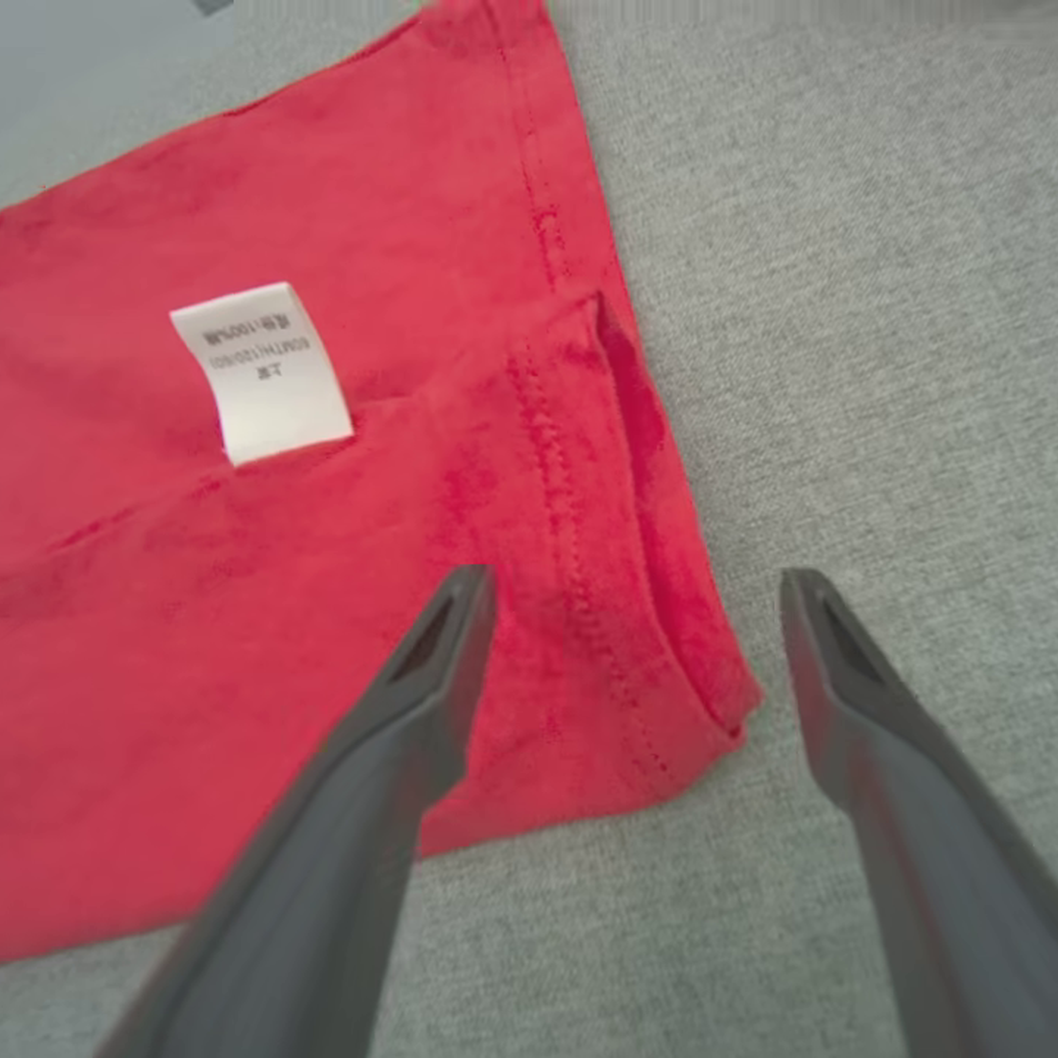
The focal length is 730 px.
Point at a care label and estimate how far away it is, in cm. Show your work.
Position in the image: (260, 372)
Edges: (232, 294), (295, 449)
Size in pixels = sqrt((295 - 232)^2 + (449 - 294)^2) = 167 px
True size: about 3.3 cm
Depth = focal length * true size / size in pixels = 730 * 3.3 / 167 = 14.4 cm
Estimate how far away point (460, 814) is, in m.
0.131
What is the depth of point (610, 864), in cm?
12.5
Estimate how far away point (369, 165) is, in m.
0.205
